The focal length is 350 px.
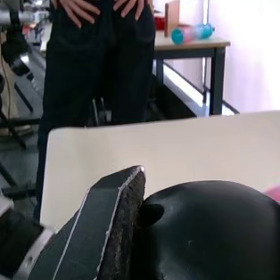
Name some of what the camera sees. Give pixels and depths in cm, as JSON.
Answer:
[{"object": "black handle", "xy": [223, 257], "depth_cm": 6.7}]

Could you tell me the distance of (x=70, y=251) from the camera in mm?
63

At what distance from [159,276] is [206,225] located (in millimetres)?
15

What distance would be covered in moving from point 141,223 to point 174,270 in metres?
0.019

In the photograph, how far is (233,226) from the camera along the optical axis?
7.3 cm

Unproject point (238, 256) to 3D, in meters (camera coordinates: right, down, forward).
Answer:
(0.019, 0.023, 0.067)

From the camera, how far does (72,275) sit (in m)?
0.058

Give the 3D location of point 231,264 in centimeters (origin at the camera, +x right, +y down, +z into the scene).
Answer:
(1.8, 2.4, 6.6)

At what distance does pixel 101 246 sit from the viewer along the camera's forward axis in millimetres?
63

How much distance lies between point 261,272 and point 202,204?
0.021 meters

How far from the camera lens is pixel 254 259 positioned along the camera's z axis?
2.63 inches

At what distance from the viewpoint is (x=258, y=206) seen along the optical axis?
0.080 metres

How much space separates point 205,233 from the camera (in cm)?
7.2

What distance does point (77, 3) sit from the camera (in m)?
1.211

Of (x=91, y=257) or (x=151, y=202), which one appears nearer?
(x=91, y=257)

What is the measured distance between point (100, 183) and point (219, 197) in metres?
0.028

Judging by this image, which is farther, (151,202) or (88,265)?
(151,202)
